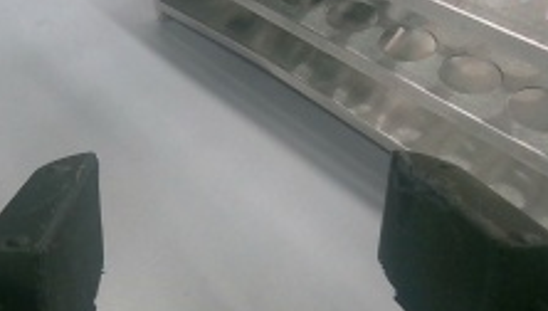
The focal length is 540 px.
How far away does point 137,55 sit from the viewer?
0.257m

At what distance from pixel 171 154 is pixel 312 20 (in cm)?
7.4

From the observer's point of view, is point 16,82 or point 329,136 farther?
point 16,82

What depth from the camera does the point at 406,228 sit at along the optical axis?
0.101 m

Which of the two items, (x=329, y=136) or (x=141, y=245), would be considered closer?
(x=141, y=245)

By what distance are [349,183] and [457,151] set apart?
3.9 cm

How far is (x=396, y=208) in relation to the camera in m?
0.105

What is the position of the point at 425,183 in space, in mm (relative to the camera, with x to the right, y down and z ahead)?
(26, 5, 96)

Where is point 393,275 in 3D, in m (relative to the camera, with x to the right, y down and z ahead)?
(0.023, 0.023, 0.106)

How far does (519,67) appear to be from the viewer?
0.166 m

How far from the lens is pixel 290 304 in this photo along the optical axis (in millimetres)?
172

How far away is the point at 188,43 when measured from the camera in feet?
0.860

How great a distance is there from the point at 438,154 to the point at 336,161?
38 mm

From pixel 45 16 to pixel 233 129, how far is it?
136 mm

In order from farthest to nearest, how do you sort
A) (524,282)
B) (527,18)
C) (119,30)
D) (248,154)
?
(119,30)
(248,154)
(527,18)
(524,282)

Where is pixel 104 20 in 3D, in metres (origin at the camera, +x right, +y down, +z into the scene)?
(-0.088, -0.070, 0.276)

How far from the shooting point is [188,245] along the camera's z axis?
0.613 feet

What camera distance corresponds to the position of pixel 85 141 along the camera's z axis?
0.722ft

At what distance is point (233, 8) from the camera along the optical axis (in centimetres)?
23.6

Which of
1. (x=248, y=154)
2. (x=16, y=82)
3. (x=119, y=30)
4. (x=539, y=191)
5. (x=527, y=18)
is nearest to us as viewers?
(x=527, y=18)

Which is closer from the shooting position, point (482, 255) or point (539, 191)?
point (482, 255)

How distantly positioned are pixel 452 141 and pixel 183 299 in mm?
102

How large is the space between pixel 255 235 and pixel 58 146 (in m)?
0.095
